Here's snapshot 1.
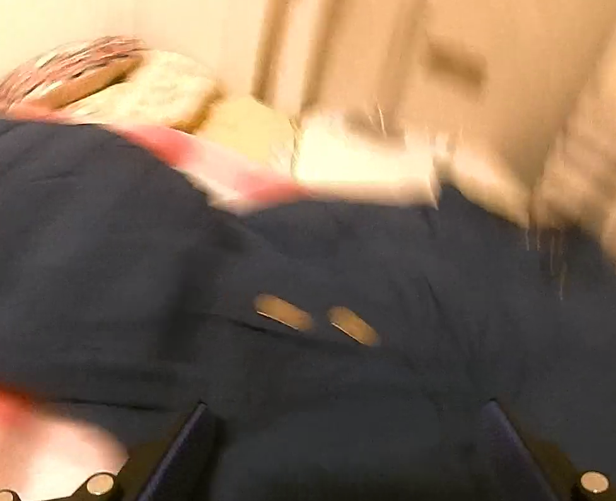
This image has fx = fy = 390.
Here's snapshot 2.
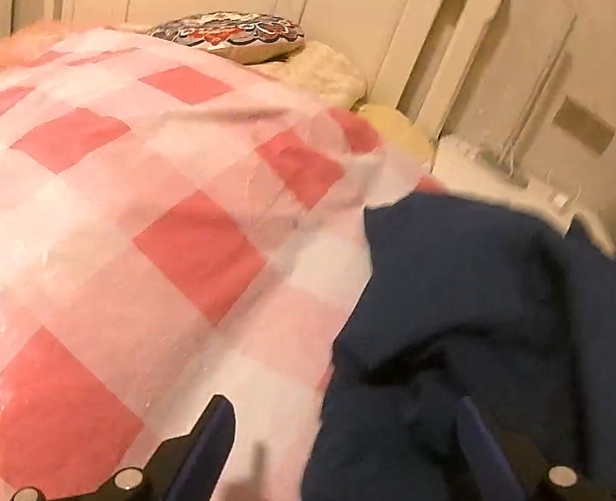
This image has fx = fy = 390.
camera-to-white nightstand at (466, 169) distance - 0.804 meters
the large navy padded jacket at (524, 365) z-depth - 0.123 meters
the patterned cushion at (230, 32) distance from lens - 0.683 meters
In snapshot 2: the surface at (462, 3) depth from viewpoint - 0.739 meters
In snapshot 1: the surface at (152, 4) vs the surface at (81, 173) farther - the surface at (152, 4)
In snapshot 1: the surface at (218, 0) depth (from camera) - 0.764 meters
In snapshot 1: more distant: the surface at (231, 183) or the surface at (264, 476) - the surface at (231, 183)
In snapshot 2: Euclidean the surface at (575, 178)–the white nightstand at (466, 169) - 0.383 meters
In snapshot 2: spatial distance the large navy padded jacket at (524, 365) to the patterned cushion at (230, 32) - 0.776 meters
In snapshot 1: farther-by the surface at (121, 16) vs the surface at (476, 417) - 0.622 meters
